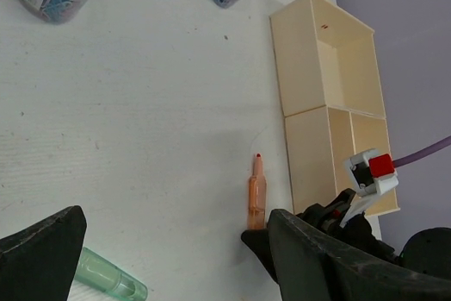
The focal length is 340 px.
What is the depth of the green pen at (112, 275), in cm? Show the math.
True size ~ 2.3 cm
Opposite edges: (105, 292), (117, 267)
Apparent size = sqrt((117 - 105)**2 + (292 - 267)**2) = 28 px
Depth = focal length * true size / apparent size = 340 * 2.3 / 28 = 27.9 cm
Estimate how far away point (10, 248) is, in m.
0.096
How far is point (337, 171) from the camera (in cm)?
52.8
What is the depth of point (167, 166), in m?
0.368
